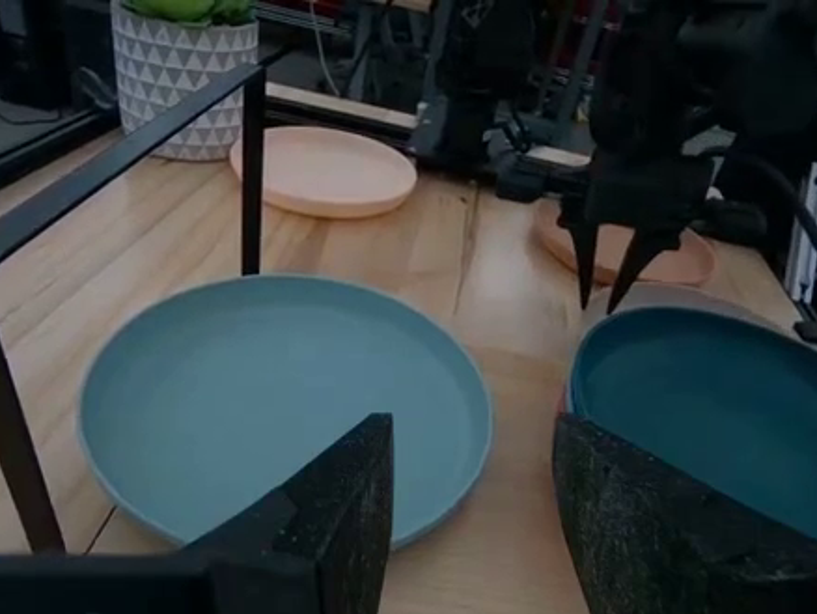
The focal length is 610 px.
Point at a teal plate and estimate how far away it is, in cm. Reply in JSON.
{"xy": [256, 362], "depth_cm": 31.1}
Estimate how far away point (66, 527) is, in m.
0.27
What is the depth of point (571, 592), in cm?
24.2
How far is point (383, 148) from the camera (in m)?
0.66
